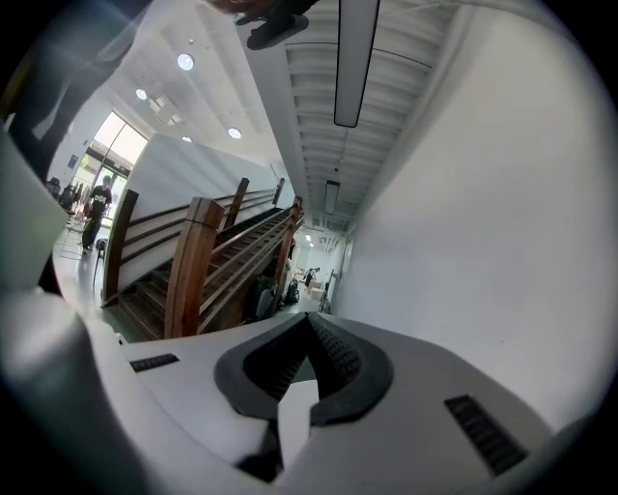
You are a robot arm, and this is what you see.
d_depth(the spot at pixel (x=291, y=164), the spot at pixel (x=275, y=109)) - 0.85 m.
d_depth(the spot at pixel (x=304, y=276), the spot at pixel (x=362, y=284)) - 2.46 m.
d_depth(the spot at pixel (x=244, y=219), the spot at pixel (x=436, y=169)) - 2.94 m.
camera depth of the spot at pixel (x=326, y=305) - 3.69 m.
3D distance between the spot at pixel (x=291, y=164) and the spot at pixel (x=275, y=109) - 0.86 m.
